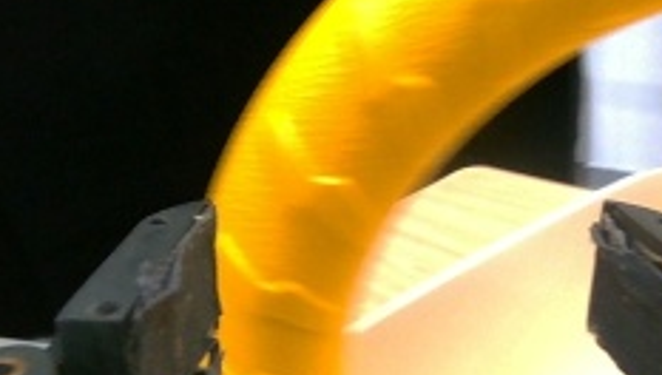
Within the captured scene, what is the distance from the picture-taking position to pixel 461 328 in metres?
0.248

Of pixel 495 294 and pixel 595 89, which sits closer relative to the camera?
pixel 495 294

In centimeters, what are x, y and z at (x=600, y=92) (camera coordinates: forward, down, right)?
(184.0, -28.7, 81.4)

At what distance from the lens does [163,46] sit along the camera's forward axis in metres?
1.244

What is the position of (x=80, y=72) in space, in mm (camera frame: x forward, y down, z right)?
(1169, -214, -464)

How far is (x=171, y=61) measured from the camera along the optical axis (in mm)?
1263

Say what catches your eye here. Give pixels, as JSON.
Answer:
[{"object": "ring", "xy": [433, 49]}]

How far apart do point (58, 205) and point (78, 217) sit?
0.044 m

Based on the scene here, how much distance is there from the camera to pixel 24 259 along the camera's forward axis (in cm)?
119.5

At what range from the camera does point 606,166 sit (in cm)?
192.5

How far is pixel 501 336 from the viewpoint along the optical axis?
10.30 inches

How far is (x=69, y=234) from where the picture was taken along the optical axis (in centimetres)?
123.2

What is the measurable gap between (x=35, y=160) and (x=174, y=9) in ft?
1.287

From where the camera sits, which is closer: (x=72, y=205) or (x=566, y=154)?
(x=72, y=205)

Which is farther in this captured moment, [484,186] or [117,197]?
[117,197]

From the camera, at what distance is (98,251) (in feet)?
4.163

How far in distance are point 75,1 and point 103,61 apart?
11.5 cm

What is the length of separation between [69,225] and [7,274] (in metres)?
0.142
